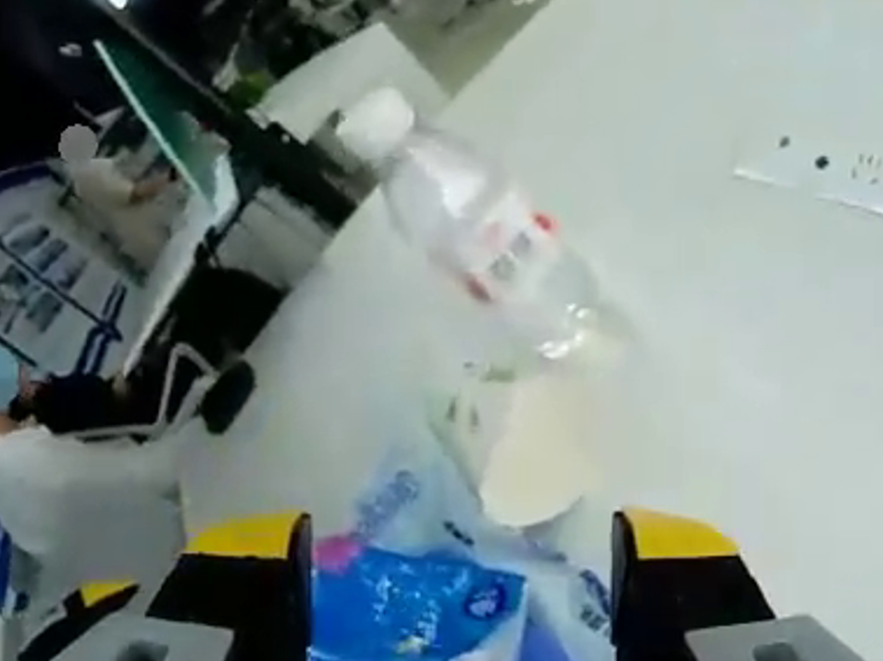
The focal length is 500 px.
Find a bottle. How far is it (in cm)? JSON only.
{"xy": [452, 202], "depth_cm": 20.7}
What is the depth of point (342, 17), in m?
4.32
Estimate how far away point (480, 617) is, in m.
0.17
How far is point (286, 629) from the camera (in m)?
0.07
